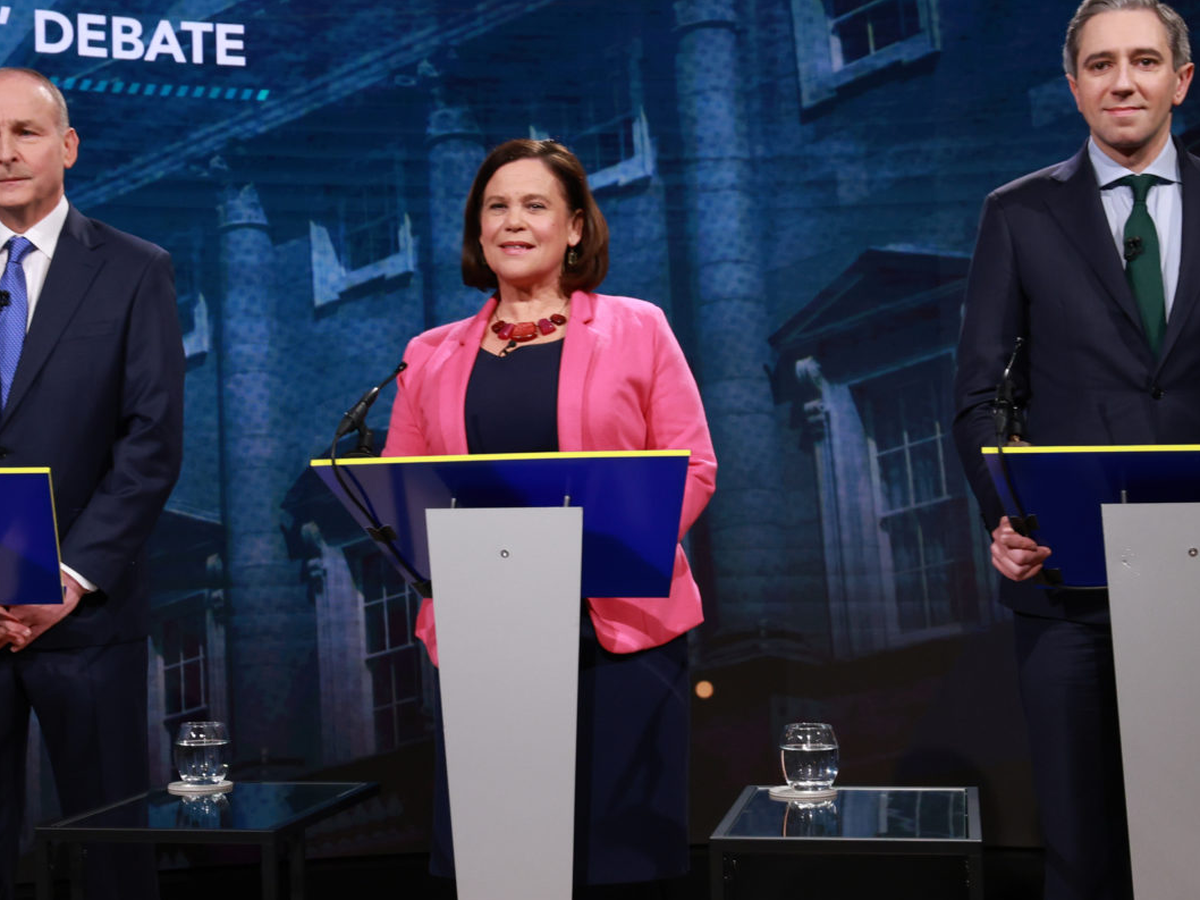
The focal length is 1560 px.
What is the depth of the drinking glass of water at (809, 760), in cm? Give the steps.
Opposite edges: (802, 721), (802, 799)
Real size across the view ≈ 11.9 cm
Size in pixels = 799 − 721 = 78 px
Depth = focal length × real size ÷ size in pixels = 1560 × 11.9 ÷ 78 = 238.0 cm
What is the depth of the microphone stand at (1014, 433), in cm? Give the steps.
Opposite edges: (1017, 337), (1054, 589)
Real size across the view ≈ 36.5 cm
Size in pixels = √((1054 − 1017)² + (589 − 337)²) = 255 px
Depth = focal length × real size ÷ size in pixels = 1560 × 36.5 ÷ 255 = 223.3 cm
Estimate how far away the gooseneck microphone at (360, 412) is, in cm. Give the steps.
Opposite edges: (399, 361), (368, 456)
Real size across the view ≈ 14.3 cm
Size in pixels = √((399 − 368)² + (456 − 361)²) = 100 px
Depth = focal length × real size ÷ size in pixels = 1560 × 14.3 ÷ 100 = 223.1 cm
